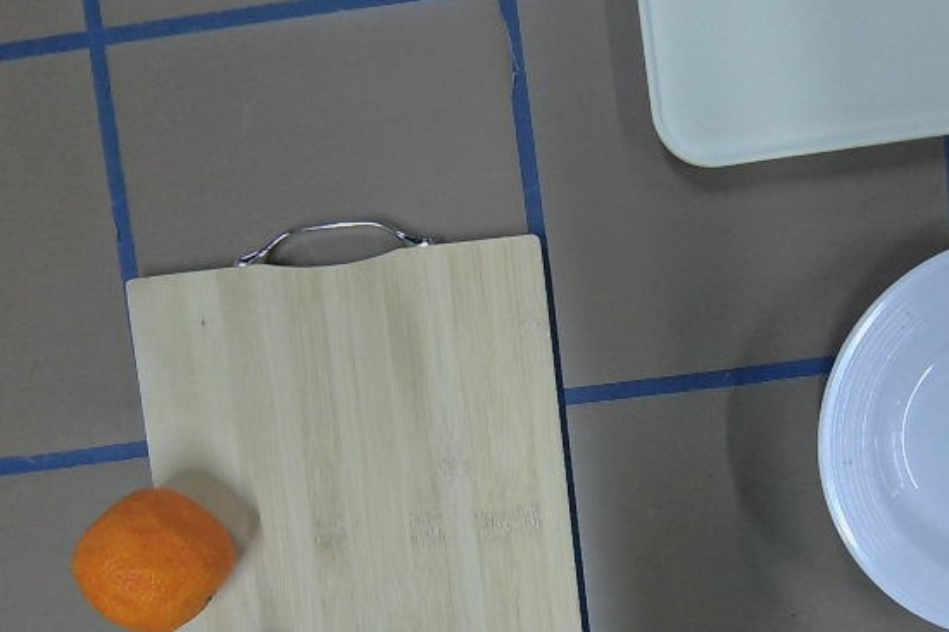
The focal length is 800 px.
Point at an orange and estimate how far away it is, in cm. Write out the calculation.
Pixel: (156, 560)
Opposite edges: (101, 518), (206, 605)
Size in pixels = sqrt((206 - 101)^2 + (605 - 518)^2) = 136 px
True size ≈ 7.1 cm
Distance from the camera = focal length * true size / size in pixels = 800 * 7.1 / 136 = 41.8 cm
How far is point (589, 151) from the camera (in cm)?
46.0
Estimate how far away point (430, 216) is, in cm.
46.7
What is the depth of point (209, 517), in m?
0.45
